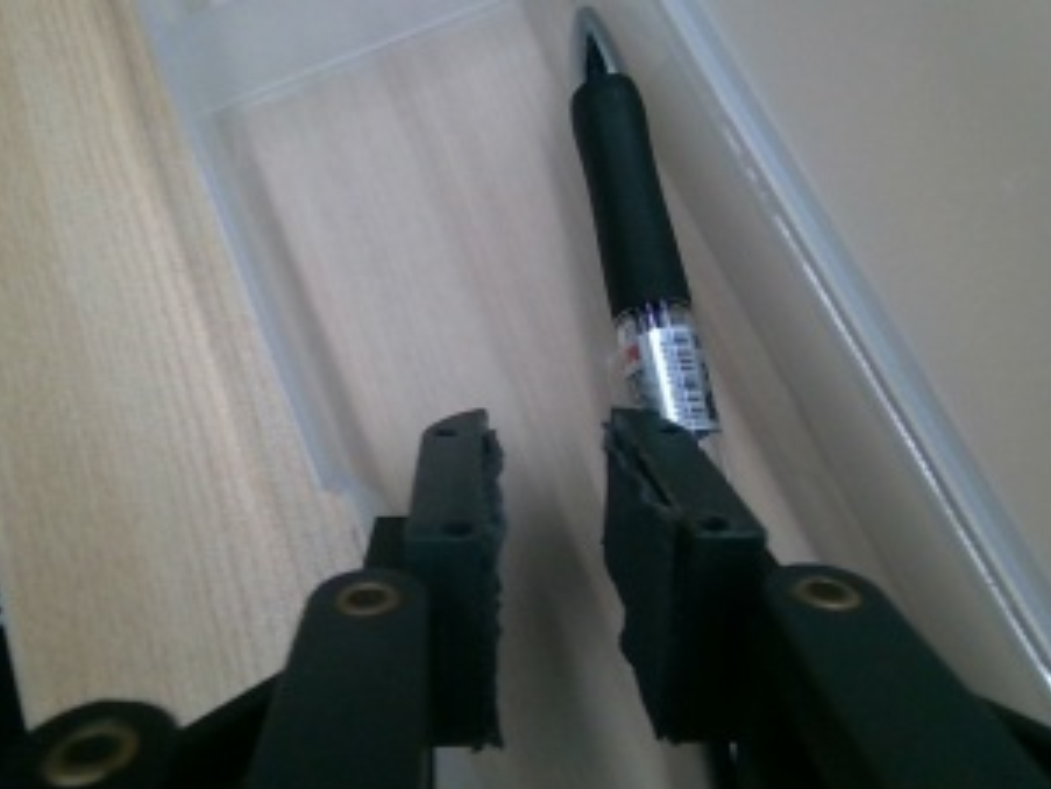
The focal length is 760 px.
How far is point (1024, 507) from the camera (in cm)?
11.1
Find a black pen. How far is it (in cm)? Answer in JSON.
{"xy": [661, 364], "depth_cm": 10.1}
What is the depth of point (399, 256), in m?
0.122
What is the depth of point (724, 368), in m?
0.117
